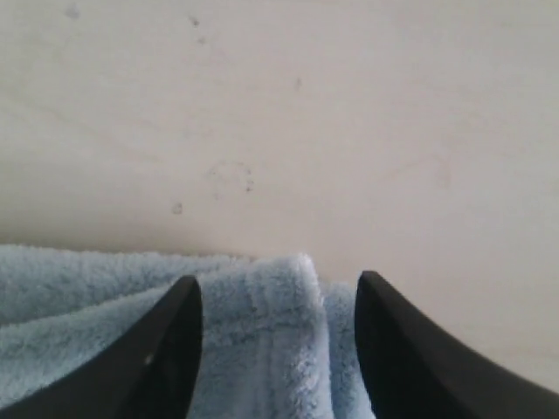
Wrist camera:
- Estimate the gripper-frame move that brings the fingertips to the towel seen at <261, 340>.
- 0.2 inches left, 0.8 inches down, 0.5 inches forward
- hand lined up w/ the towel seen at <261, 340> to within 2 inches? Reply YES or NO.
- YES
